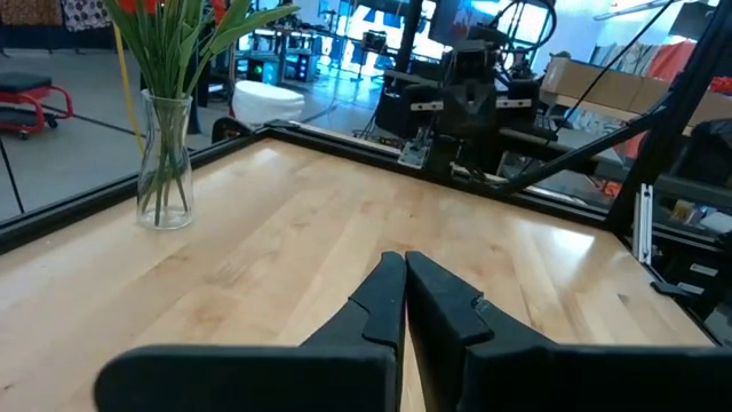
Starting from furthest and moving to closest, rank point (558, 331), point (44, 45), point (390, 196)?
point (44, 45)
point (390, 196)
point (558, 331)

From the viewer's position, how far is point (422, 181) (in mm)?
745

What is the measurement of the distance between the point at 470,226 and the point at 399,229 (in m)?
0.138

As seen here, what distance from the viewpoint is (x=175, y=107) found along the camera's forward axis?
356 mm

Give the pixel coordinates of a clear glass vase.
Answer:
[162,172]

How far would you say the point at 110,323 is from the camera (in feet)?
0.934

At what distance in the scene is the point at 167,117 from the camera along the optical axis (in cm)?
35.6

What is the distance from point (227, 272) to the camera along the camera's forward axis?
14.45 inches

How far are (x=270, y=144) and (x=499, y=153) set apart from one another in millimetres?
756

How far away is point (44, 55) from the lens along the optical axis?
4.331 meters

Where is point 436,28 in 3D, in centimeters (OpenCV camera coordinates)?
(21.4, -57.9, 117.1)

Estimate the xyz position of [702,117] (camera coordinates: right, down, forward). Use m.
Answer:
(1.947, -0.543, 2.139)

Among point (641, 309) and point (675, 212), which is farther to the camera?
point (675, 212)

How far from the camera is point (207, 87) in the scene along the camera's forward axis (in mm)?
3889

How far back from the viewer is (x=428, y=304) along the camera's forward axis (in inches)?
3.16

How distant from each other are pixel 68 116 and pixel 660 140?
11.966 feet

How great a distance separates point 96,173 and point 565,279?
2.626 meters

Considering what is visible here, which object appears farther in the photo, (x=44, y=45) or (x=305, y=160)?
(x=44, y=45)
